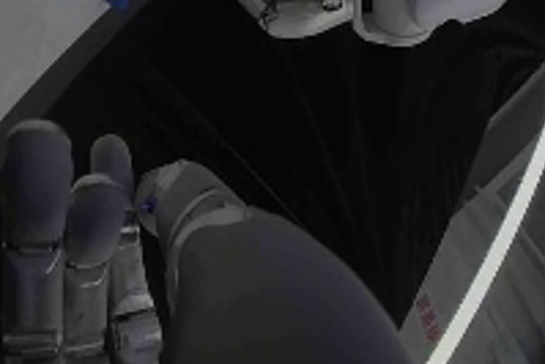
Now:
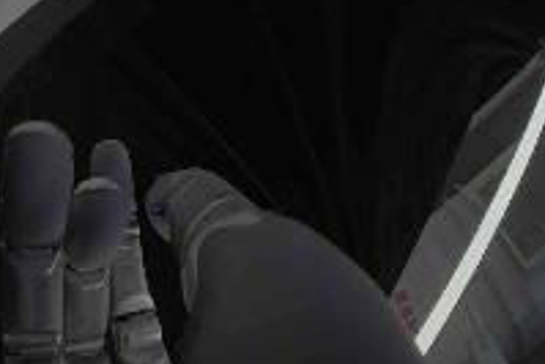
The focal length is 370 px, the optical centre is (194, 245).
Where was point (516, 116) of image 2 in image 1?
[533, 115]
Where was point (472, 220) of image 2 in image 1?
[492, 222]
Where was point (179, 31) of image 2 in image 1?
[198, 56]
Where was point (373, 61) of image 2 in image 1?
[389, 73]
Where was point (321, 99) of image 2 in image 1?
[339, 115]
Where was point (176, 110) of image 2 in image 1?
[198, 135]
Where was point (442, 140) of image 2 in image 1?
[460, 146]
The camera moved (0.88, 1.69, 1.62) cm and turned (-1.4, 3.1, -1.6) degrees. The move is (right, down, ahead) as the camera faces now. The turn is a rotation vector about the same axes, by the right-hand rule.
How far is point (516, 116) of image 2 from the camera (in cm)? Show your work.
Same point in image 1: (533, 115)
Lens distortion: too large to triangulate
Depth ≈ 229.9 cm
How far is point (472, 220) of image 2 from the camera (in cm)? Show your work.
Same point in image 1: (492, 222)
Lens distortion: too large to triangulate
Depth ≈ 251.0 cm
